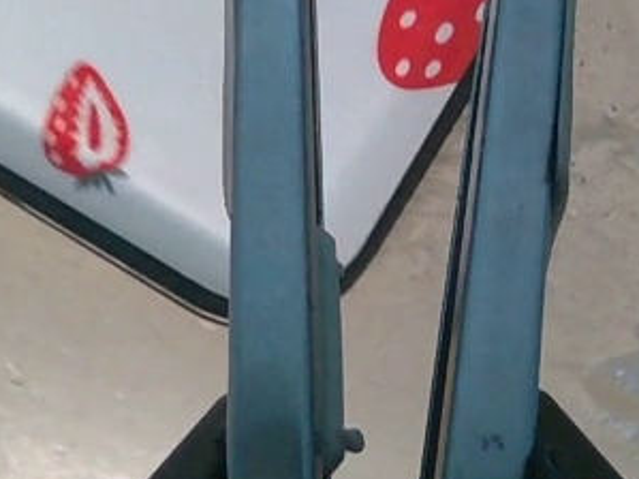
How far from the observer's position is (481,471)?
0.080 m

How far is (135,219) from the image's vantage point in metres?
0.296

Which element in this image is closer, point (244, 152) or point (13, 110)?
point (244, 152)

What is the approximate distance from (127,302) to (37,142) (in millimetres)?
64

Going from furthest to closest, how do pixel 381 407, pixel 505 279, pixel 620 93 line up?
pixel 381 407
pixel 620 93
pixel 505 279

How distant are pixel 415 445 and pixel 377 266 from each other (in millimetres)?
65

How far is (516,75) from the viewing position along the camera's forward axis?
0.086 metres

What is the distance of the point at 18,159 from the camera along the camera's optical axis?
0.298 m

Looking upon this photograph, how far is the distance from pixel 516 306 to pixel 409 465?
233 mm

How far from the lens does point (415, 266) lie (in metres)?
0.293

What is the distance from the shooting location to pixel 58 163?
29.7 centimetres

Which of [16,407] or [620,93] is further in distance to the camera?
[16,407]

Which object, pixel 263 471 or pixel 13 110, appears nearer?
pixel 263 471

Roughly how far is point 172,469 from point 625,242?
237mm

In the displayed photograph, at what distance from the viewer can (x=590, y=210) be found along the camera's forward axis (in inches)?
11.21

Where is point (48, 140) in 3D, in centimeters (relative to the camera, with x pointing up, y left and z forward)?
(3.5, 9.5, 29.6)

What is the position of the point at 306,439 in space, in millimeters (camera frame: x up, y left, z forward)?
(-19, 1, 83)

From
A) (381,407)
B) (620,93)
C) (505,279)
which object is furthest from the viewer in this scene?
(381,407)

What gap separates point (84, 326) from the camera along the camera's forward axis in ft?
1.010

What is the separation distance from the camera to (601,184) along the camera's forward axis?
0.929 ft

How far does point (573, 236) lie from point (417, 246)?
54mm

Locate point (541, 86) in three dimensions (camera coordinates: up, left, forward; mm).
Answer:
(16, -23, 86)
